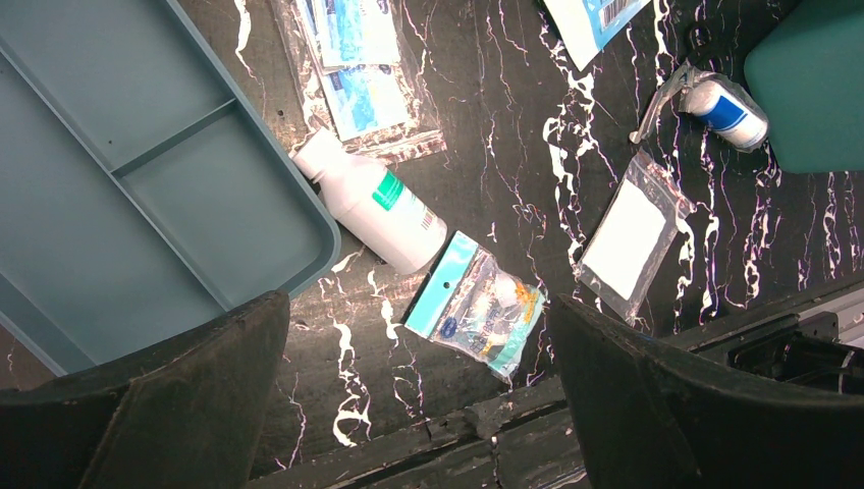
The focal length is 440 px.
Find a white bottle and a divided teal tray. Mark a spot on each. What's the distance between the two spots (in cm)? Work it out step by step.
White bottle: pixel (370, 201), depth ~ 25.4 cm
Divided teal tray: pixel (166, 221), depth ~ 25.1 cm
Offset in the image plane ~ 11.7 cm
Depth offset = 25.4 - 25.1 = 0.3 cm
Total distance = sqrt(offset in the image plane**2 + depth offset**2) = sqrt(11.7**2 + 0.3**2) = 11.7 cm
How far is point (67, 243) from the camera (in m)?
0.233
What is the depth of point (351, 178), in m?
0.253
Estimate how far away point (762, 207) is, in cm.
47.4
